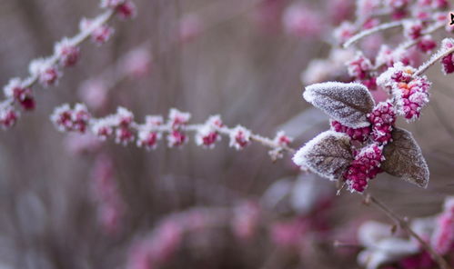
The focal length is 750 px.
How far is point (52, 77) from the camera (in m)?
0.298
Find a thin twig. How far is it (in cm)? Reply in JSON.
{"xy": [371, 32], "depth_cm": 27.4}
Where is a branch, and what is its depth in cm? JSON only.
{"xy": [162, 127], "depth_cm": 29.2}
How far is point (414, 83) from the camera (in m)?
0.237
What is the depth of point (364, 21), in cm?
32.7
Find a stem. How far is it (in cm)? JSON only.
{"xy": [75, 42], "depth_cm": 30.4}
